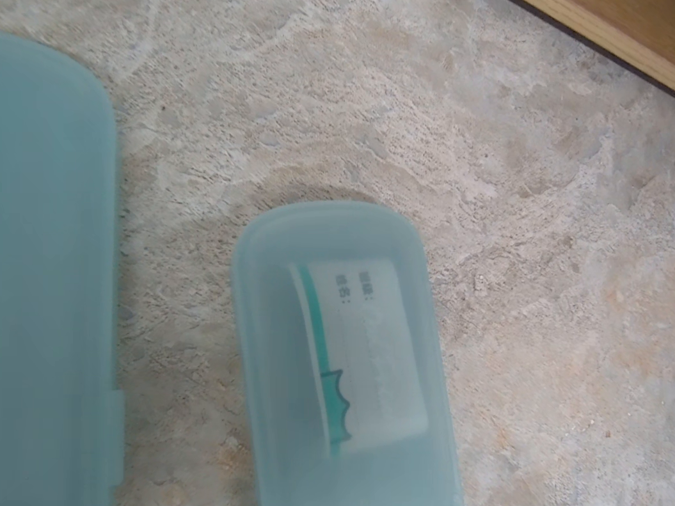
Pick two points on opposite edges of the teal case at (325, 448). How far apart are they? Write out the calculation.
Physical size ≈ 7.2 cm
Edges: (254, 459), (452, 430)
Apparent size = sqrt((452 - 254)^2 + (459 - 430)^2) = 200 px
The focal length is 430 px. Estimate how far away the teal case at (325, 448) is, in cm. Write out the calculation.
Depth = focal length * physical size / apparent size = 430 * 7.2 / 200 = 15.5 cm
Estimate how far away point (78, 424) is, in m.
0.118
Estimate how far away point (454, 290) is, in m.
0.190
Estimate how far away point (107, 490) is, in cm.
12.0
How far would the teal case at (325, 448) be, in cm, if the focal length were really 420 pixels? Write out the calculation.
Depth = focal length * physical size / apparent size = 420 * 7.2 / 200 = 15.1 cm
